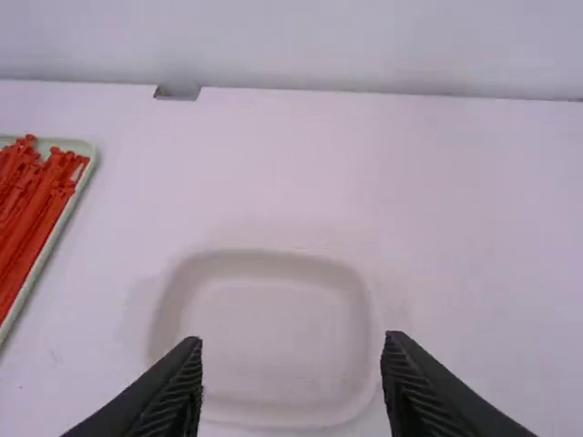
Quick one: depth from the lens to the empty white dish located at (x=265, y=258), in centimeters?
33.9 cm

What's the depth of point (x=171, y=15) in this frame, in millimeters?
454 mm

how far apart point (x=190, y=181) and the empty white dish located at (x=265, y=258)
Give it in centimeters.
15.2 cm

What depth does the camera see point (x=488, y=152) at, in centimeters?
43.5 cm

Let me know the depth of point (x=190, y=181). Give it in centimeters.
42.4 cm

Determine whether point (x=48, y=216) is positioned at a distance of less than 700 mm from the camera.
Yes

